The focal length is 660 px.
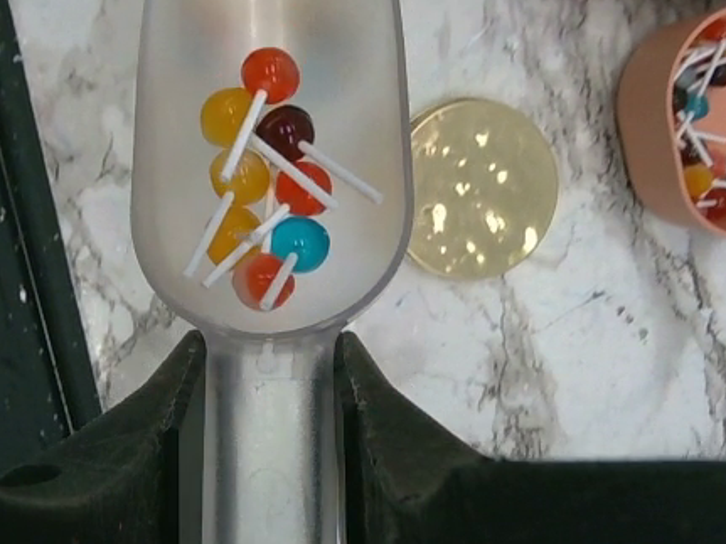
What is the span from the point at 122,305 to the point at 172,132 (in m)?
0.18

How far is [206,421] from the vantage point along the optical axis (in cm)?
11.0

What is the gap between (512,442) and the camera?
0.35 metres

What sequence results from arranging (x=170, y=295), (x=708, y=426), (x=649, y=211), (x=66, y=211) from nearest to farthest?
1. (x=170, y=295)
2. (x=66, y=211)
3. (x=649, y=211)
4. (x=708, y=426)

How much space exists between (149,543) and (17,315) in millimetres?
247

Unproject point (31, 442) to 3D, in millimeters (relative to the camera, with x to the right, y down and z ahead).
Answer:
(-151, 77, 289)

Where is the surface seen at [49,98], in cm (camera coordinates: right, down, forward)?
(-13.1, -7.3, 26.4)

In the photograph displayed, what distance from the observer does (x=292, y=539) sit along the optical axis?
124mm

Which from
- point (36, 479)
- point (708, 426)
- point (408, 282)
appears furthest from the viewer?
point (708, 426)

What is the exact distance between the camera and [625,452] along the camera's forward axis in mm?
370

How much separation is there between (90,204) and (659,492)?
0.28m

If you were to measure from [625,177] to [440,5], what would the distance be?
0.415 ft

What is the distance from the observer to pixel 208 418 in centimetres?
11.0

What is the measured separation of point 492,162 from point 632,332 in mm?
124

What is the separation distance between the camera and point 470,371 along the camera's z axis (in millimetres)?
337

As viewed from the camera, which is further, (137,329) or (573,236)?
(573,236)

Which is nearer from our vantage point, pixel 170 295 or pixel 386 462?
pixel 386 462

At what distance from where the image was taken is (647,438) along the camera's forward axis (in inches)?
14.62

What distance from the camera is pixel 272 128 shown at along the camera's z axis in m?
0.13

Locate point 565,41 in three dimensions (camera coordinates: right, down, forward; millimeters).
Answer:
(95, -109, 316)

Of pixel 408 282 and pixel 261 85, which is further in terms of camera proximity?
pixel 408 282

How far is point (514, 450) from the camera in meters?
0.35

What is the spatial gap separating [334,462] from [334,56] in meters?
0.08
